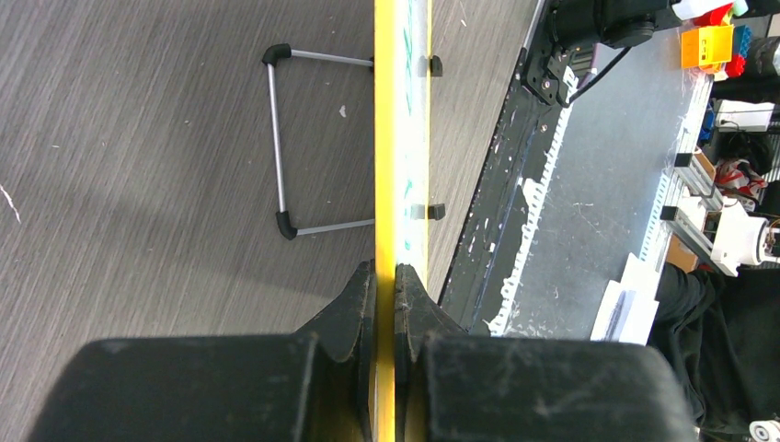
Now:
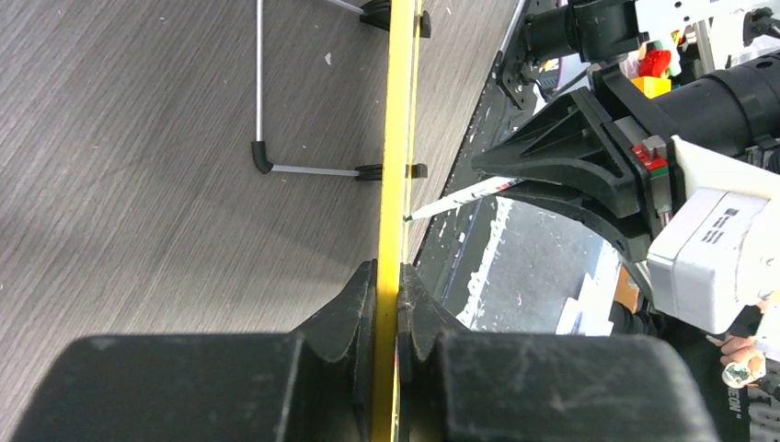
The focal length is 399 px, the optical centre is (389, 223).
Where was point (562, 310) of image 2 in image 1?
[603, 294]
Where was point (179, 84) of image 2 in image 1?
[210, 176]
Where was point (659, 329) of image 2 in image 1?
[717, 290]
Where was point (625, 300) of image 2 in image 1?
[678, 262]
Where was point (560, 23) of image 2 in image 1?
[589, 10]
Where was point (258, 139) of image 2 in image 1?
[282, 210]
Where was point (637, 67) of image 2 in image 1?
[694, 21]
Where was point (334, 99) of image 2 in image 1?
[352, 150]
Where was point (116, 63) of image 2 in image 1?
[155, 174]
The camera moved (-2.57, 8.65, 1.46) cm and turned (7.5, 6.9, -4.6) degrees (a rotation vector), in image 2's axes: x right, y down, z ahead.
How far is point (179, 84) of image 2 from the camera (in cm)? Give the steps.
Same point in image 1: (210, 176)
Lens distortion: small
With the camera's turn undone = (210, 176) rotated by (-7.5, -6.9, 4.6) degrees = (153, 210)
Shift in y = 210 - 84 = 126 px
Pixels from centre = 210 - 223 = -13 px
Depth = (focal length * move down - pixels from centre * move ahead) / shift = (399 * 8.65 - (-13) * 1.46) / 126 = (3451.35 - (-18.98)) / 126 = 3470.33 / 126 = 27.5 cm
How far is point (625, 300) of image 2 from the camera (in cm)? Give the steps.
Same point in image 1: (678, 262)
Lens distortion: small
With the camera's turn undone = (678, 262) rotated by (-7.5, -6.9, 4.6) degrees = (610, 331)
Shift in y = 331 - 300 = 31 px
Pixels from centre = 331 - 223 = 108 px
Depth = (focal length * move down - pixels from centre * move ahead) / shift = (399 * 8.65 - 108 * 1.46) / 31 = (3451.35 - 157.68) / 31 = 3293.67 / 31 = 106.2 cm
